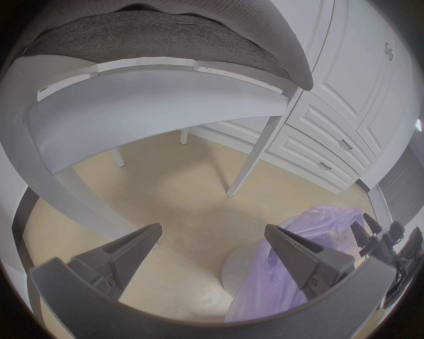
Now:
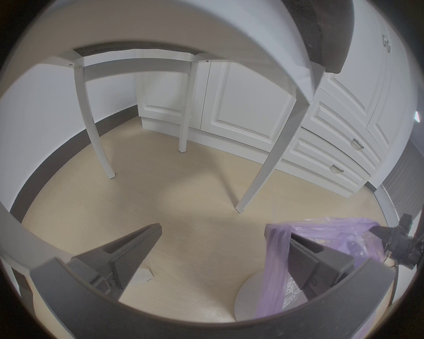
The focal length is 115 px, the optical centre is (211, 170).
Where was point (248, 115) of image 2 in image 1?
hidden
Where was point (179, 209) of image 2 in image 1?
[179, 192]
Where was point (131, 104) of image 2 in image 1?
hidden
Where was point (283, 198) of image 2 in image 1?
[270, 188]
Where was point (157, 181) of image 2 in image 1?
[161, 169]
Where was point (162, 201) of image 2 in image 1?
[166, 186]
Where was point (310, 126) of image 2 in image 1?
[299, 126]
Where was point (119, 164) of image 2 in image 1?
[126, 154]
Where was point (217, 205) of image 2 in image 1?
[211, 190]
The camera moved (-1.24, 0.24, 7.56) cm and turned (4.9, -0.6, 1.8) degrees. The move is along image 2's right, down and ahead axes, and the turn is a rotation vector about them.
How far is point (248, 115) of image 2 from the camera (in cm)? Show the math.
In image 1: hidden, so can't triangulate
Estimated depth ≈ 44.7 cm
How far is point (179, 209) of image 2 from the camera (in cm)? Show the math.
In image 1: (179, 192)
Lens distortion: small
With the camera's turn undone = (179, 192) rotated by (-4.9, 0.6, -1.8) degrees = (181, 203)
Shift in y = 203 − 209 = -6 px, too small to triangulate
Estimated depth ≈ 33.7 cm
